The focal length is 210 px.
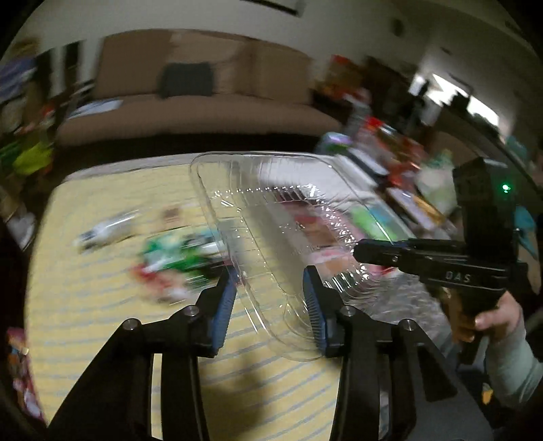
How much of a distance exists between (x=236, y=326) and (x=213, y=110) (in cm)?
105.7

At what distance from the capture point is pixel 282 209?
0.380 m

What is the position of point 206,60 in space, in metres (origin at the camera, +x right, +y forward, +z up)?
(-0.431, 1.060, 1.071)

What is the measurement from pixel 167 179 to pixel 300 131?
40.32 inches

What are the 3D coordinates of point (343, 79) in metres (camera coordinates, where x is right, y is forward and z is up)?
(0.769, 1.747, 1.477)

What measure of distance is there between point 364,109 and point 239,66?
1329mm

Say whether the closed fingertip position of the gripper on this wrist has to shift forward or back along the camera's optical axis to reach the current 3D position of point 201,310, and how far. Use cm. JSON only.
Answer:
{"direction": "back", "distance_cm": 4.9}

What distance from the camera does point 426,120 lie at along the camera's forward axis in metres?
2.244

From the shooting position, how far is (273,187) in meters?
0.425

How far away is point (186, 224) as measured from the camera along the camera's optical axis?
1.321ft

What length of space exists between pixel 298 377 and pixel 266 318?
0.362ft

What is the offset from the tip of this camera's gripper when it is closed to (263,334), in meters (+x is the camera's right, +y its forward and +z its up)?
(-0.011, 0.160, -0.141)

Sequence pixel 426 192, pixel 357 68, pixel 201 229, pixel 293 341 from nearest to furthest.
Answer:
pixel 293 341 → pixel 201 229 → pixel 426 192 → pixel 357 68

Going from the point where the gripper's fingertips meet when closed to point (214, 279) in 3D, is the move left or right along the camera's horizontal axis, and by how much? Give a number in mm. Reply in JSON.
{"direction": "left", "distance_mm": 92}

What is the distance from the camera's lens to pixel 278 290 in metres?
0.355

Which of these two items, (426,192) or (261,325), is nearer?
(261,325)

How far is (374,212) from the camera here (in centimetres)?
49.8

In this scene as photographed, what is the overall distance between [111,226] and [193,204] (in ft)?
0.638

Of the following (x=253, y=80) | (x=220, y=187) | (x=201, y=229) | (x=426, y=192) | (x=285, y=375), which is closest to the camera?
(x=285, y=375)

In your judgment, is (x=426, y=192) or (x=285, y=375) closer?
(x=285, y=375)

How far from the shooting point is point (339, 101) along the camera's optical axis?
57.10 inches

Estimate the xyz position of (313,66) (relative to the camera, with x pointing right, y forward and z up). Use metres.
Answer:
(0.440, 1.704, 1.577)

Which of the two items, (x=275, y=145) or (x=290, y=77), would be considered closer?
(x=275, y=145)

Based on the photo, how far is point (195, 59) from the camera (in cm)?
102.6

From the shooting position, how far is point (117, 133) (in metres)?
0.744

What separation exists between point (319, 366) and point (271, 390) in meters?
0.086

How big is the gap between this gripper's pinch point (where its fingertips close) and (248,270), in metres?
0.245
